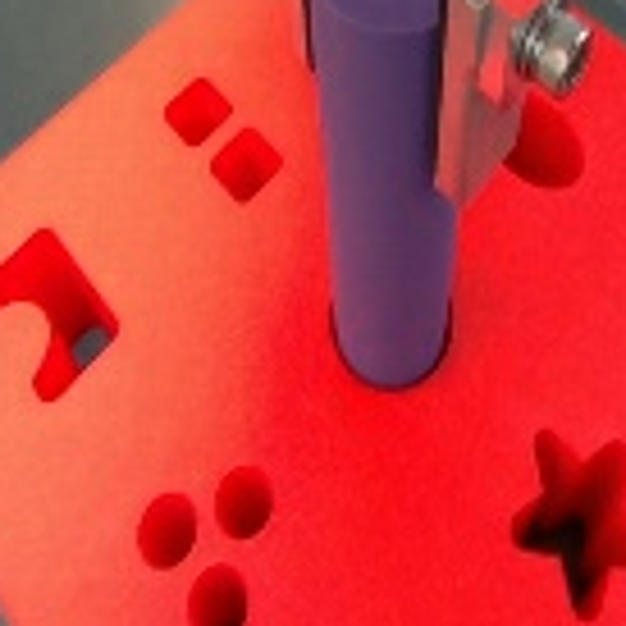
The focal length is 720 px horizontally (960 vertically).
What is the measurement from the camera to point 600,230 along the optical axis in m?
0.212

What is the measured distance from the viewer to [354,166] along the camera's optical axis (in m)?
0.141

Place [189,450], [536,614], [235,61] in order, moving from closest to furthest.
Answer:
[536,614], [189,450], [235,61]

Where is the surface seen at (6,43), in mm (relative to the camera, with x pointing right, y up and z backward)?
(-137, 91, -321)

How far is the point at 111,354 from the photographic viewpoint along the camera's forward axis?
208 millimetres

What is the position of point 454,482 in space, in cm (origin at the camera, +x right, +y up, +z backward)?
(3.7, -3.3, -18.8)

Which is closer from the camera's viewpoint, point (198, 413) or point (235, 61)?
point (198, 413)

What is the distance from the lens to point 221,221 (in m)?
0.222

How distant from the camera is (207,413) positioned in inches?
7.86

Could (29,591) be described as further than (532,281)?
No

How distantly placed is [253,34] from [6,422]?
0.408 ft

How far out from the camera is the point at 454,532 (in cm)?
18.3

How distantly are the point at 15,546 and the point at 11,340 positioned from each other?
4.6 cm

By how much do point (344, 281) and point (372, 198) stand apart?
0.105 feet

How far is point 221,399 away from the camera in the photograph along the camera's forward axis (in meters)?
0.201

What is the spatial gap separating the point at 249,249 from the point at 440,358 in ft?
0.207

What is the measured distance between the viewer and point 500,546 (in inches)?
7.13

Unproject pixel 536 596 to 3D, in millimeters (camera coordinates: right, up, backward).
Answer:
(55, -52, -176)

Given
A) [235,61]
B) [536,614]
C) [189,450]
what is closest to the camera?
[536,614]

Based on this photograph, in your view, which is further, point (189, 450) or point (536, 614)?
point (189, 450)

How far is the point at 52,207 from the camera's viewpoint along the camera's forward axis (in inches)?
9.00

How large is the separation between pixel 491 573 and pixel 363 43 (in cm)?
10.9
